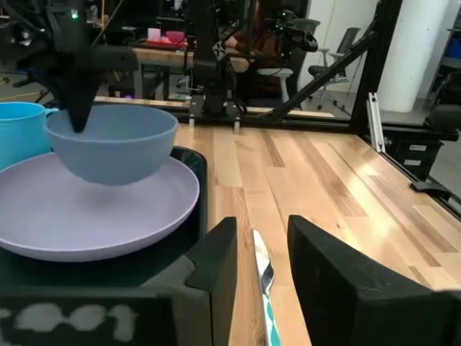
<question>left or right of the gripper, the light blue cup?</question>
<answer>left</answer>
<question>Question for the scene: gripper goes 22 cm ahead in its facing direction — is the light blue cup still beyond it?</question>
<answer>yes</answer>
